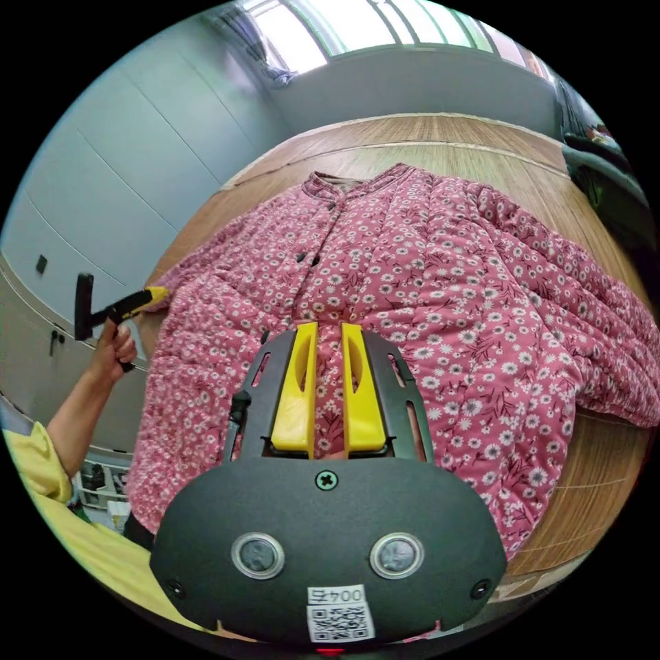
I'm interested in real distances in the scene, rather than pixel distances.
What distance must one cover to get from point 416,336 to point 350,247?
12.9cm

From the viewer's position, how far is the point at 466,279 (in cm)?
14.4

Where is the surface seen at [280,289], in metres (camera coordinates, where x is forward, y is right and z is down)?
(0.212, -0.059, -0.054)

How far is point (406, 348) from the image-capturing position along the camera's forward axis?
144mm

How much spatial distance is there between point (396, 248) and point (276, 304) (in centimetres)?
14.3

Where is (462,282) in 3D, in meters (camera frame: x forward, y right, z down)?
(0.144, 0.117, -0.048)

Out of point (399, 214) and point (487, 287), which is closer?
point (487, 287)

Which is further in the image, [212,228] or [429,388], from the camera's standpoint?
[212,228]

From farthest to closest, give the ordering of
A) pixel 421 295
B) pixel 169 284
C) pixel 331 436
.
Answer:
1. pixel 169 284
2. pixel 421 295
3. pixel 331 436

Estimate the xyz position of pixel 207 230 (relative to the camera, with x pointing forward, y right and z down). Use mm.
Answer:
(538, -441, -373)

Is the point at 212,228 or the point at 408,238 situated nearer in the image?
the point at 408,238

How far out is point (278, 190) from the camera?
441 millimetres

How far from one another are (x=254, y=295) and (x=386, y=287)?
159 mm

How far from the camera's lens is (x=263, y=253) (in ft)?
0.853

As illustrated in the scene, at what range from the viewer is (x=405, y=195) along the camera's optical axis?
21.3 cm

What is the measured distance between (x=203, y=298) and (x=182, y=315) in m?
0.053

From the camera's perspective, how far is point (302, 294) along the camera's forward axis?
8.06 inches

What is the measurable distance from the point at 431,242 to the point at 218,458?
31.8 centimetres

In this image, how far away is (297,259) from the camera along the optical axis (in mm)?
230

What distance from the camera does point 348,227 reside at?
0.225 meters

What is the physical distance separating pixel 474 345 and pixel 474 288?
2.10 inches

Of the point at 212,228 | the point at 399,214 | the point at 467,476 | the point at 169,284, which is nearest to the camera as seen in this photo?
the point at 467,476

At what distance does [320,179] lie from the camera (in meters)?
0.295
